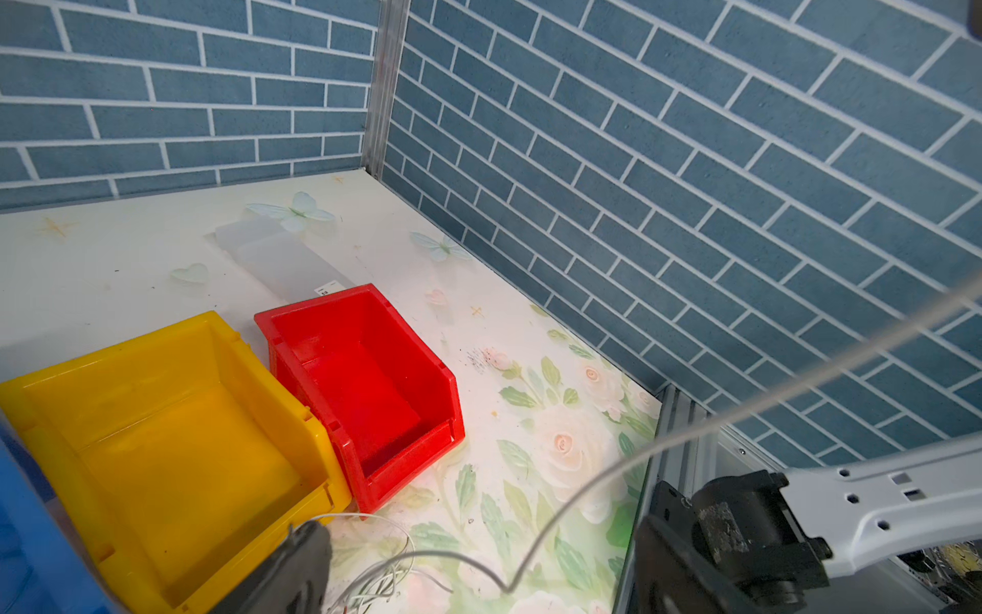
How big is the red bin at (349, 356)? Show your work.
True span ≈ 17.9 cm
Opposite edges: (314, 298), (423, 468)
Apparent span = √((423 - 314)² + (468 - 298)²) = 202 px
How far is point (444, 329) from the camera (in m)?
0.477
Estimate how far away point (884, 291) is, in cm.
41.0
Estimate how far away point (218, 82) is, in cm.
45.4
